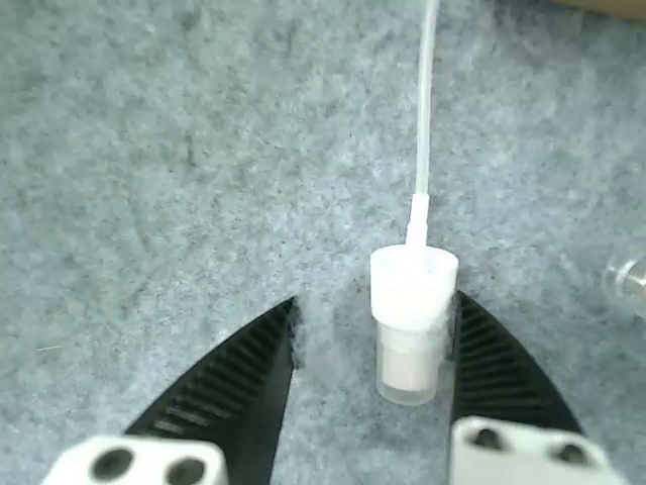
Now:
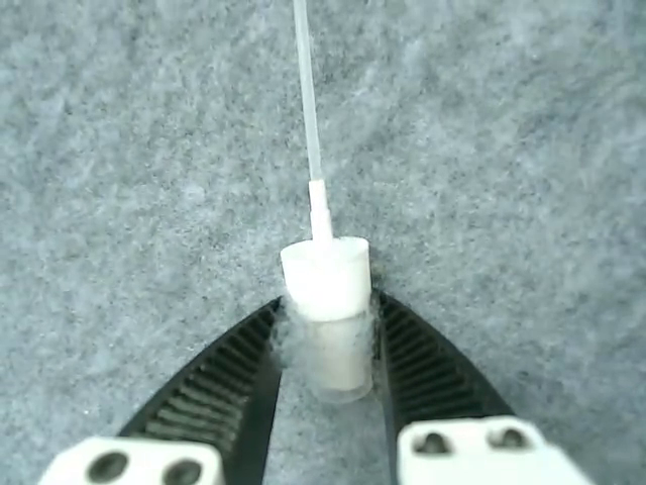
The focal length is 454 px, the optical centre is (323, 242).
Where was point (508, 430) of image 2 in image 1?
on the gripper
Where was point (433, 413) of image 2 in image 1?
on the gripper
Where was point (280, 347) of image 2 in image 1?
moved
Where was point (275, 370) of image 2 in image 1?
on the gripper
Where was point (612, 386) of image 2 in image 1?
out of view
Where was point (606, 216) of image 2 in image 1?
out of view
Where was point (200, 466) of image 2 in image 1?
on the gripper
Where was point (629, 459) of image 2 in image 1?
out of view
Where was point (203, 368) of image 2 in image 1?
on the gripper
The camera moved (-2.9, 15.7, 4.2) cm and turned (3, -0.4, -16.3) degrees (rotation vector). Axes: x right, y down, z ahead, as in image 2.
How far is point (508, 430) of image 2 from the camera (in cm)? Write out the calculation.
In image 1: it moves with the camera, so can't triangulate
Estimated depth ≈ 7.7 cm
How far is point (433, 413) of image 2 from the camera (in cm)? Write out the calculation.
In image 1: it moves with the camera, so can't triangulate
Estimated depth ≈ 8.5 cm
